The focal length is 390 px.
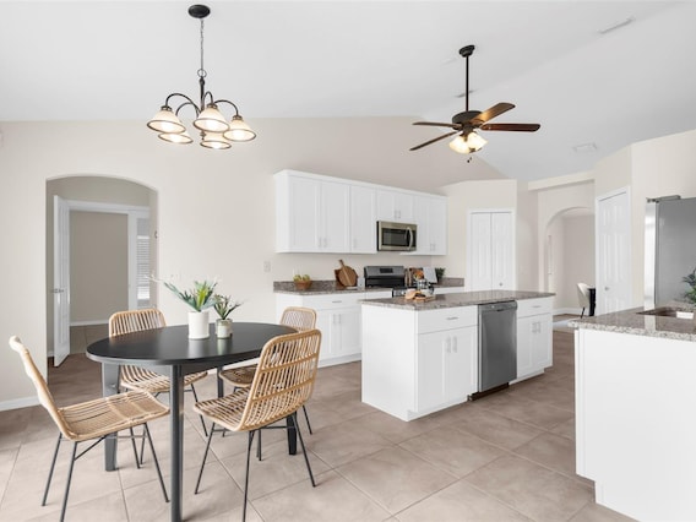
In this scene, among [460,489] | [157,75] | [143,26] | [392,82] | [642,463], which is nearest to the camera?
[642,463]

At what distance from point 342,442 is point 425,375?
776 millimetres

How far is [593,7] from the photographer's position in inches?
125

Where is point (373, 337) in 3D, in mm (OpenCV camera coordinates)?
(210, 634, 3213)

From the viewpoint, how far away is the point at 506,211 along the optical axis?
610cm

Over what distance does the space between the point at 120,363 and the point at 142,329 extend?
1139 millimetres

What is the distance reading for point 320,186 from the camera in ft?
15.6

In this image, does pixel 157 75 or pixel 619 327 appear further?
pixel 157 75

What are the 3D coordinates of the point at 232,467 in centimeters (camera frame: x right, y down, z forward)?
(-68, 122, 230)

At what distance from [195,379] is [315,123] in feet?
11.8

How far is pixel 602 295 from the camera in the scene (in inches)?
200

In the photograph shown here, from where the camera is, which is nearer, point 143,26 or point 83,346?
point 143,26

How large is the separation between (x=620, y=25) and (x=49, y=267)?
22.2 feet

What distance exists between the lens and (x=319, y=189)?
473 centimetres

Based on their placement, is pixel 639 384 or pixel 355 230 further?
pixel 355 230

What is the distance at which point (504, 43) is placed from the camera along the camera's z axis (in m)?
3.60

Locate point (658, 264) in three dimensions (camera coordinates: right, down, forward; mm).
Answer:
(2570, 25, 3183)

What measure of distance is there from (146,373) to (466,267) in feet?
15.8

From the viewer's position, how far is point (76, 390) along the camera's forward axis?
3755mm

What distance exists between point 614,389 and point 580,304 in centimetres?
800

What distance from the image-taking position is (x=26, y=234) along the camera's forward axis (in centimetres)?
340

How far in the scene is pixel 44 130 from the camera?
11.4 feet

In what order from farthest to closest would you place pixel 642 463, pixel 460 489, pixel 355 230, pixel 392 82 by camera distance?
1. pixel 355 230
2. pixel 392 82
3. pixel 460 489
4. pixel 642 463
